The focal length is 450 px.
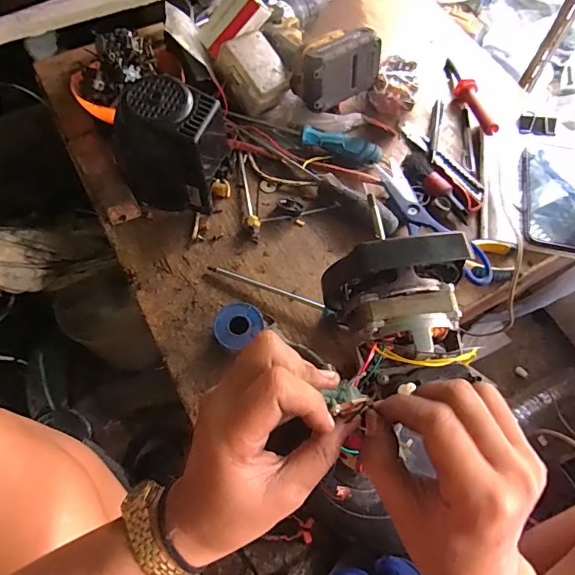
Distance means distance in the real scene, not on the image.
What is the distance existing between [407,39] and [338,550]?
0.82 m

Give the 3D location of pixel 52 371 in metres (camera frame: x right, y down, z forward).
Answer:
(-0.382, 0.137, 0.732)

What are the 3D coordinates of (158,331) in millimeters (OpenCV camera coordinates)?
(-147, 50, 515)

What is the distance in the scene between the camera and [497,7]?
0.98 meters

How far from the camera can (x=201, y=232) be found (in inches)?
22.34

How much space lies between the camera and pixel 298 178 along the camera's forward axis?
60.6 centimetres

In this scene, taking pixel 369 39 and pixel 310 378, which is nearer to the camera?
pixel 310 378

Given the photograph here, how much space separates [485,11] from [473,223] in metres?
0.68

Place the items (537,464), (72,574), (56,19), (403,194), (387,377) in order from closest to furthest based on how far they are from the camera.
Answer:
(537,464) → (72,574) → (387,377) → (403,194) → (56,19)

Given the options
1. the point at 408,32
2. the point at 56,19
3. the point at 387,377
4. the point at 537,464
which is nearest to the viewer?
the point at 537,464

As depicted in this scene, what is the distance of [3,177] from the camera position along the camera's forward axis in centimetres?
85.3

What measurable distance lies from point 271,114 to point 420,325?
433 mm

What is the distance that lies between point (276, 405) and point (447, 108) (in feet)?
2.03

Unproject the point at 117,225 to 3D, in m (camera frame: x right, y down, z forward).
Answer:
(-0.215, -0.078, 0.568)

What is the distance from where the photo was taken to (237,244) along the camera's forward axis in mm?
566

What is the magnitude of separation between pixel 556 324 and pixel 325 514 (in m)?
0.54

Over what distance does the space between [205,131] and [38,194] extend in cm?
60.2

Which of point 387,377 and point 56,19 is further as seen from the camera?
point 56,19

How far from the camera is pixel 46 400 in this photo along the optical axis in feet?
2.33

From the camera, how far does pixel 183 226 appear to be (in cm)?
57.3

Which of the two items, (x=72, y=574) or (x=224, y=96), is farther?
(x=224, y=96)

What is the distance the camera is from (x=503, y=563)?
228 mm

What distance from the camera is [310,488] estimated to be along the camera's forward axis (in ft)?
0.78
